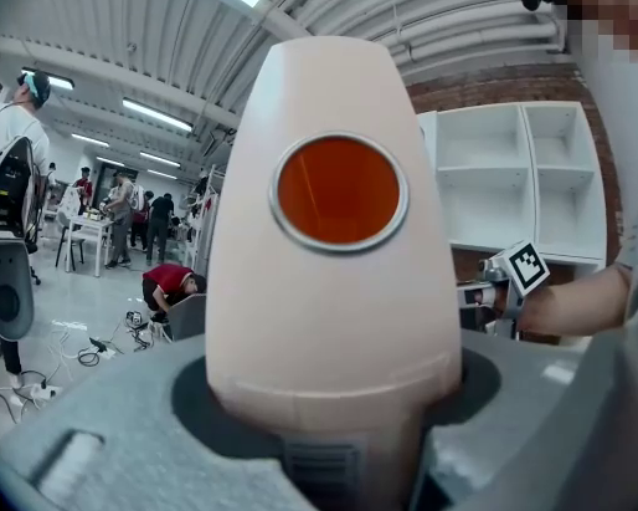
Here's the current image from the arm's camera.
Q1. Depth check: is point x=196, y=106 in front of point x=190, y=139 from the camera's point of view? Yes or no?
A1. Yes

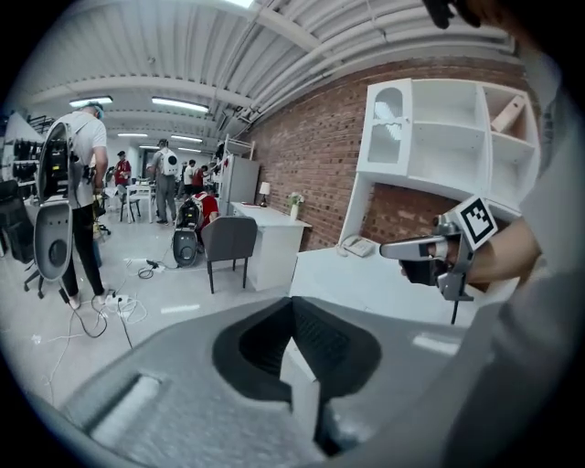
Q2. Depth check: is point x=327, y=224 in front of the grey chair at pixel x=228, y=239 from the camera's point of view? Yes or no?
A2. No

